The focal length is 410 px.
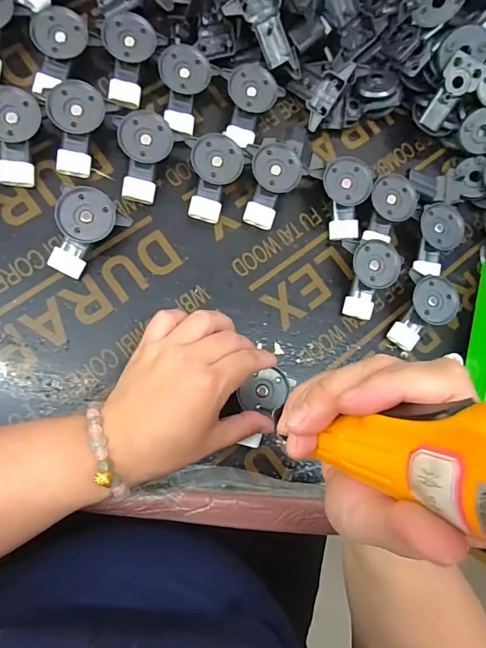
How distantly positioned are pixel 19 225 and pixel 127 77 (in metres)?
0.159

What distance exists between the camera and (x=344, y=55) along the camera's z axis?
0.400 meters

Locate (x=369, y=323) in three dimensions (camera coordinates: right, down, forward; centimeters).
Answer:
(11.6, 0.1, 38.6)

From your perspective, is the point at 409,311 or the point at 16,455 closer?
the point at 16,455

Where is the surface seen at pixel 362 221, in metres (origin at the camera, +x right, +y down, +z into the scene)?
(0.110, -0.094, 0.396)

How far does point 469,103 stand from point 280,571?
1.601 feet

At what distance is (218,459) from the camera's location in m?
0.334

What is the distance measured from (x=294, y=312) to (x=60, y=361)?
20.1 cm

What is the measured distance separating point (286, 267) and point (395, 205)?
11.3 cm

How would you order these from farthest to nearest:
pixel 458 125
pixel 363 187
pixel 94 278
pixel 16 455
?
pixel 458 125 → pixel 363 187 → pixel 94 278 → pixel 16 455

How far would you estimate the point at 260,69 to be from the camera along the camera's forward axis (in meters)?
0.378

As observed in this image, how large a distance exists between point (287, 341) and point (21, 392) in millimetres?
220

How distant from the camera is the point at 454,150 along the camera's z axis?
43.7 centimetres

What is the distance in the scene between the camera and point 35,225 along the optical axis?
337 mm

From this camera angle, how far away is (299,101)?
41.5cm

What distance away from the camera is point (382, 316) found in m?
0.391

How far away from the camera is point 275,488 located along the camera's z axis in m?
0.338

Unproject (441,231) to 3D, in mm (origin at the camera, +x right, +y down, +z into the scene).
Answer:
(182, -83, 393)

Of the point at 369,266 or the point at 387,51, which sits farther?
the point at 387,51

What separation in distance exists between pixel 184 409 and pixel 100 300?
13.4cm

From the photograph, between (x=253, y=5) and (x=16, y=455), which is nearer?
(x=16, y=455)

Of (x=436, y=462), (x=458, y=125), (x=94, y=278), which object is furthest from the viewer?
(x=458, y=125)

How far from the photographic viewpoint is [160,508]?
0.312 m
